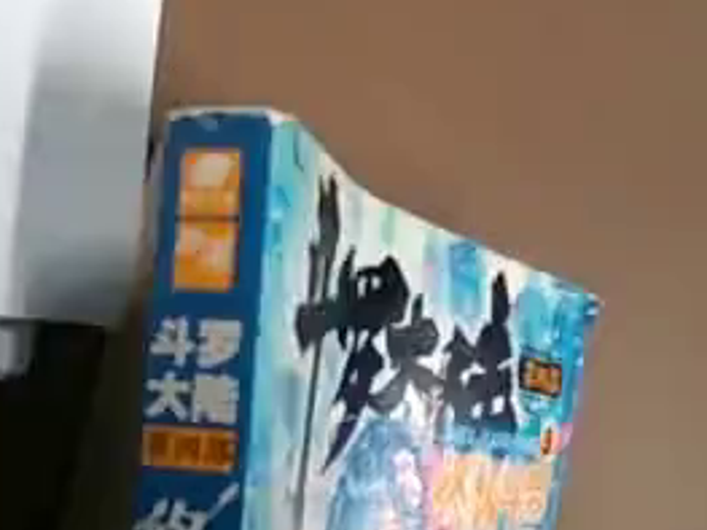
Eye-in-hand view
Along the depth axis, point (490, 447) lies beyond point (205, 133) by 8.5 cm.
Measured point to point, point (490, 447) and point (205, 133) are 10.8 cm apart.
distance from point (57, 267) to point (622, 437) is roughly 29.1 cm
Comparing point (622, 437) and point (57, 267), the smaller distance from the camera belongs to point (57, 267).
